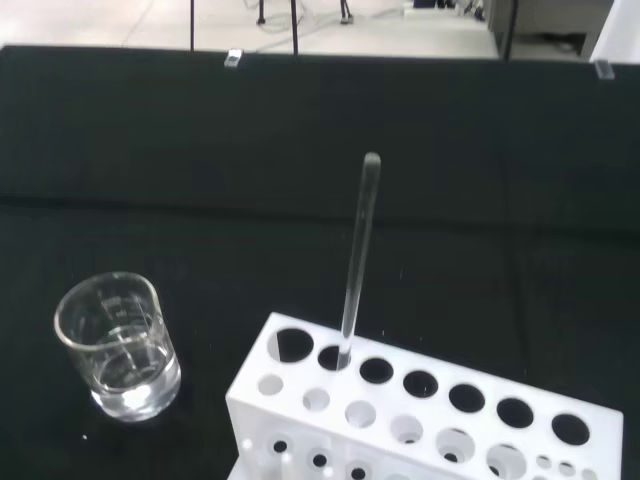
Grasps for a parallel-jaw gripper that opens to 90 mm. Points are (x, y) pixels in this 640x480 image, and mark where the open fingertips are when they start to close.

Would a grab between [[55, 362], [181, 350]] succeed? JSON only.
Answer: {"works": true}

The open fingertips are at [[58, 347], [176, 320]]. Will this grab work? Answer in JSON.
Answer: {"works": true}

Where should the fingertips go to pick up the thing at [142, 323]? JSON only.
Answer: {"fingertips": [[51, 359], [176, 306]]}

